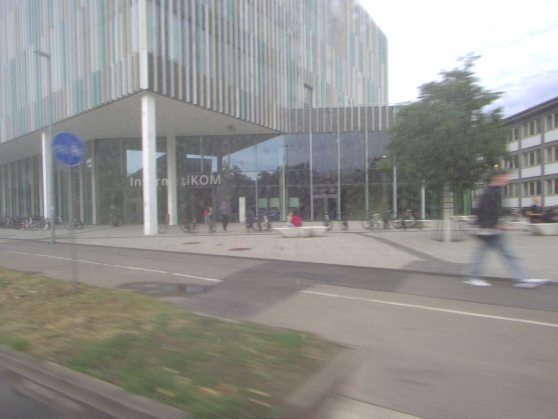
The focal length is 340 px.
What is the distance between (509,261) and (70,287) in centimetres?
780

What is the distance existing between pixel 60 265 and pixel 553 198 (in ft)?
141

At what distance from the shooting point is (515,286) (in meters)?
5.66

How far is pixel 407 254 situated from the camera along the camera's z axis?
962 cm

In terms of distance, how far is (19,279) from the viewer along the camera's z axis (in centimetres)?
743

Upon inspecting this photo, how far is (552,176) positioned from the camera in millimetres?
35639

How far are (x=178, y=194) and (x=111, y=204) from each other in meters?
38.7

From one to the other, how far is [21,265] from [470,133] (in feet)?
47.7

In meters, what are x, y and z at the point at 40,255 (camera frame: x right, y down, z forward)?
(-8.53, 1.58, 11.98)

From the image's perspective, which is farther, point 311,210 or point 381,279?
point 311,210

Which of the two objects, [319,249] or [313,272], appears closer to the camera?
[313,272]

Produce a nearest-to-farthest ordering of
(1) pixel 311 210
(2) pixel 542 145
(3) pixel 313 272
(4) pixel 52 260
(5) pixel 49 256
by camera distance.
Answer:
(3) pixel 313 272 → (4) pixel 52 260 → (5) pixel 49 256 → (1) pixel 311 210 → (2) pixel 542 145

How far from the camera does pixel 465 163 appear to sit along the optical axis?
35.4ft

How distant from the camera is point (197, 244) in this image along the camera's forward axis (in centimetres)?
1376

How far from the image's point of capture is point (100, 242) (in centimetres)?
1605

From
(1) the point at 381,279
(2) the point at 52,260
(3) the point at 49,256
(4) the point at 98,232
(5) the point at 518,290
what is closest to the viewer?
(5) the point at 518,290

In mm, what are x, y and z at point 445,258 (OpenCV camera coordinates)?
(4166, 1187, 8652)

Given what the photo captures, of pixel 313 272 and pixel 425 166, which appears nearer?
pixel 313 272

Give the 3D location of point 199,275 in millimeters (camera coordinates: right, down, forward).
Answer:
(-1779, 1418, 7596)

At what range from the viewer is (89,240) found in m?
17.3

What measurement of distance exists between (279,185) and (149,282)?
2488 cm

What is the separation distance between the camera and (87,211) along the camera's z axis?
33.6 m

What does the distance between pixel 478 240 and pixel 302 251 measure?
5660 millimetres
